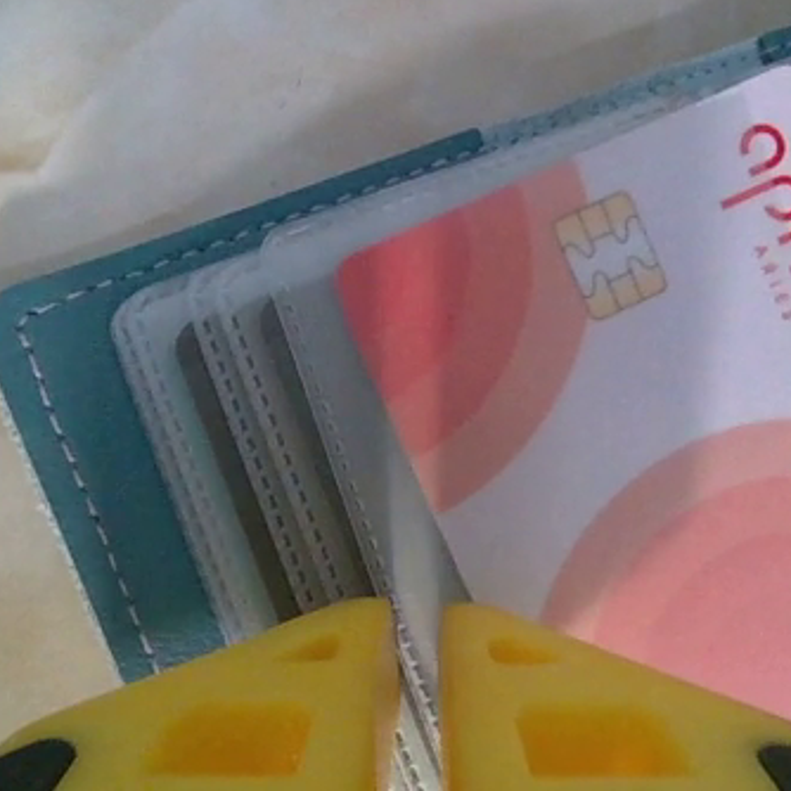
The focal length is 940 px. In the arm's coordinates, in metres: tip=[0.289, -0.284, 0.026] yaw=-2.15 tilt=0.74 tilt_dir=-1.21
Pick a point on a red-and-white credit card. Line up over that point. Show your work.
Red-and-white credit card: at (704, 517)
Going straight down, the gripper lands at: (355, 626)
Error right in the picture ≈ 0.025 m
Error up in the picture ≈ 0.013 m
Picture right, in the arm's axes = (cos(yaw), sin(yaw)) = (cos(-2.15), sin(-2.15)) = (-0.547, -0.837)
Picture up, in the arm's axes = (-sin(yaw), cos(yaw)) = (0.837, -0.547)
Move = error right * picture right + error up * picture up = 0.025 * (-0.547, -0.837) + 0.013 * (0.837, -0.547) = (-0.003, -0.028) m
Goal = tip + move = (0.289, -0.284) + (-0.003, -0.028) = (0.286, -0.312) m
Length of the move = sqrt((-0.003)^2 + (-0.028)^2) = 0.028 m
Lined up to begin with (within 0.02 m)? 0.028 >= 0.02, so no
